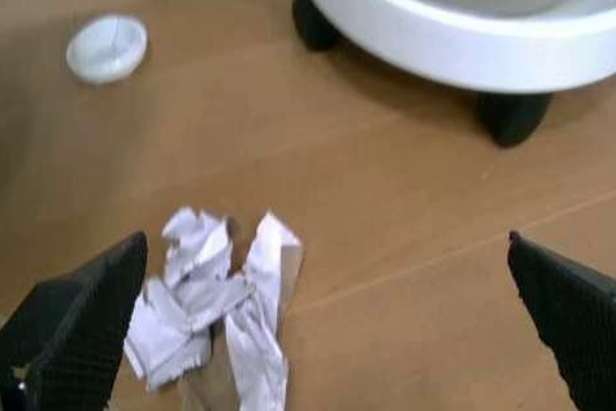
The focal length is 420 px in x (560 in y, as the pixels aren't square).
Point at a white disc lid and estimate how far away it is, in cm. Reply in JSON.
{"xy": [107, 47], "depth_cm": 50.0}
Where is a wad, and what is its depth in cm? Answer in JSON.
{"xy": [215, 315], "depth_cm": 29.6}
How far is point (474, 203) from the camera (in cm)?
39.6
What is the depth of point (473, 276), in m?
0.36
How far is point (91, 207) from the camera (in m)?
0.41
